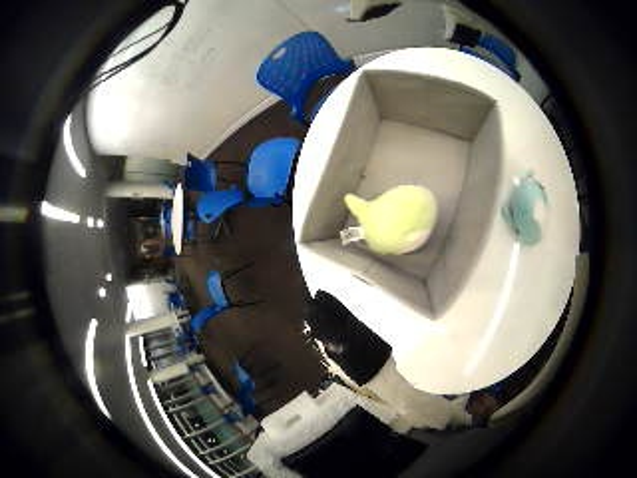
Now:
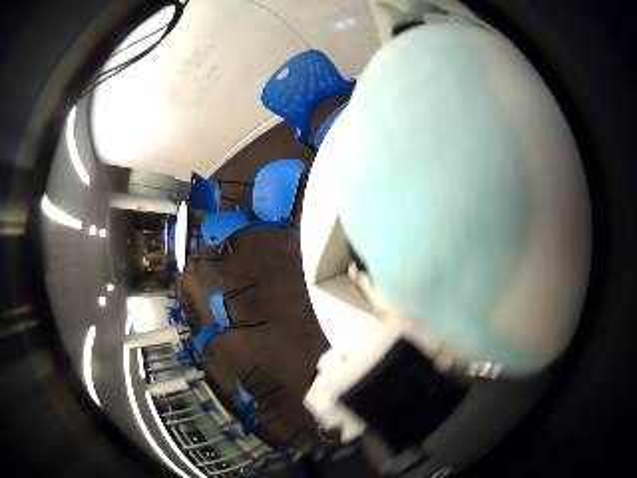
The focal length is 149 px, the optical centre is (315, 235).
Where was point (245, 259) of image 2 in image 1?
[242, 240]
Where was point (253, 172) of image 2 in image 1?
[249, 151]
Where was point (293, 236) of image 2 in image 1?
[287, 211]
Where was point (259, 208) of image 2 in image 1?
[255, 186]
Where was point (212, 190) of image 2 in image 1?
[208, 171]
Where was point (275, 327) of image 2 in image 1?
[272, 306]
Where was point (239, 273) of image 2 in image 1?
[236, 254]
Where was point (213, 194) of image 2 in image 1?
[210, 175]
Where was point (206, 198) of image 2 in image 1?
[202, 179]
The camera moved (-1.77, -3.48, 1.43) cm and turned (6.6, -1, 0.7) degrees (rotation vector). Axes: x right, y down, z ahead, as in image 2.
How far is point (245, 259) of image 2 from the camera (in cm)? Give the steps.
Same point in image 1: (242, 240)
Lens distortion: small
Corrected for the turn = (242, 240) rotated by (-6.6, 1, -0.7) degrees = (245, 258)
Disparity in y = 258 - 259 = -1 px, too small to triangulate
Depth by eye ≈ 194.5 cm
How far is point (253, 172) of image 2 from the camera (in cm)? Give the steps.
Same point in image 1: (249, 151)
Lens distortion: too large to triangulate
Depth by eye ≈ 201.0 cm
